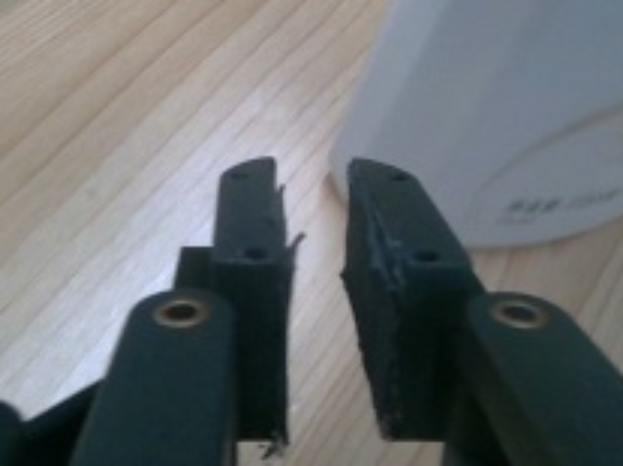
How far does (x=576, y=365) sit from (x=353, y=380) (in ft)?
0.286

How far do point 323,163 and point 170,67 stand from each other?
53 millimetres

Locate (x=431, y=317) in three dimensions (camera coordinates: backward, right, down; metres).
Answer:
(-0.083, 0.015, 0.010)

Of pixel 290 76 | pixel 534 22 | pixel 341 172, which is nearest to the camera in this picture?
pixel 534 22

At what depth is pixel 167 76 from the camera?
7.20 inches

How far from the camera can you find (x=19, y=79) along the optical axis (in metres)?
0.173

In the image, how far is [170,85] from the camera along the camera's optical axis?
0.181 m

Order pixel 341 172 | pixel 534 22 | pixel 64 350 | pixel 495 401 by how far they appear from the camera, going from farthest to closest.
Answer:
pixel 341 172 > pixel 64 350 > pixel 534 22 > pixel 495 401

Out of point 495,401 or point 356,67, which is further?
point 356,67

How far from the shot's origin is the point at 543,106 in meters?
0.131

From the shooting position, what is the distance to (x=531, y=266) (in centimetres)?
17.6

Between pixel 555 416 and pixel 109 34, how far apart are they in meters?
0.167

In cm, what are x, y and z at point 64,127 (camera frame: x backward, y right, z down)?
(-16.8, -6.6, -2.8)

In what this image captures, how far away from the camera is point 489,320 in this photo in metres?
0.076

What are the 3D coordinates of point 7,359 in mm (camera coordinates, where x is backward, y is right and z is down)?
(-137, -66, 27)

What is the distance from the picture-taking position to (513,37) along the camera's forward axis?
118 mm

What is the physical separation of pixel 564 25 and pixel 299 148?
0.265 ft

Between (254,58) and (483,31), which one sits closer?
(483,31)

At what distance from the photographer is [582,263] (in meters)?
0.180

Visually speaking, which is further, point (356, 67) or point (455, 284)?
point (356, 67)

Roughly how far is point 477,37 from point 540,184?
0.148ft

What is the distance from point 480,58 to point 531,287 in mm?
72

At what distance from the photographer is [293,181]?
0.570 feet
